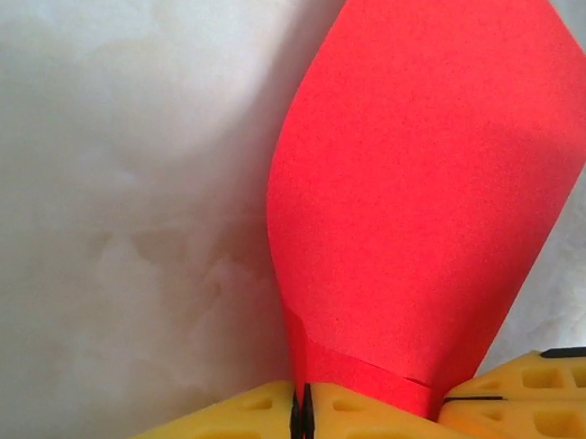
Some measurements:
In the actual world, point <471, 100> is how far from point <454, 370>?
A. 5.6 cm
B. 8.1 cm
B. 8.1 cm
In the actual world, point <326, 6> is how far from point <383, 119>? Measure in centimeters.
2.9 cm
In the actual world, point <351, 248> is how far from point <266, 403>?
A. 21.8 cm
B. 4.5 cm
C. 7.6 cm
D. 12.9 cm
B. 4.5 cm
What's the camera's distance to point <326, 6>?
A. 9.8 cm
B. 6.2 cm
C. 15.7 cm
A. 9.8 cm
